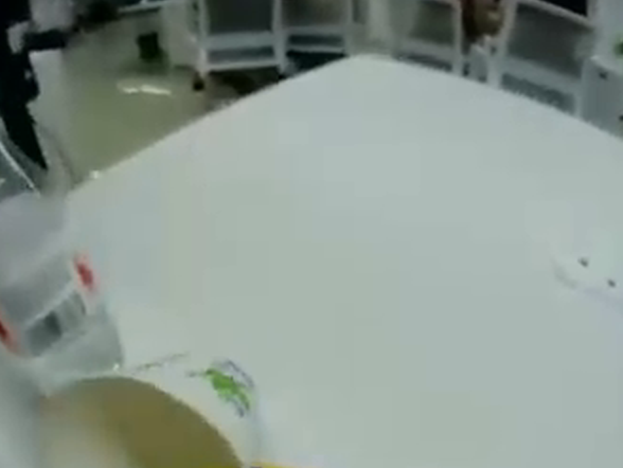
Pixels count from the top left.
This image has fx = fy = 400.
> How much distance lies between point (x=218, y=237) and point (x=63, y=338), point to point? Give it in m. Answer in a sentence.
The straight-line distance between point (x=218, y=237) and point (x=63, y=338) is 0.174m.
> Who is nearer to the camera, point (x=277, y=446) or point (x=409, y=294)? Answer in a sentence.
Between point (x=277, y=446) and point (x=409, y=294), the one that comes first in depth is point (x=277, y=446).
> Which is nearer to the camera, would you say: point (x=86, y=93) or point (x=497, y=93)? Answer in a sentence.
Weighing point (x=86, y=93) against point (x=497, y=93) for camera distance, the nearer is point (x=497, y=93).
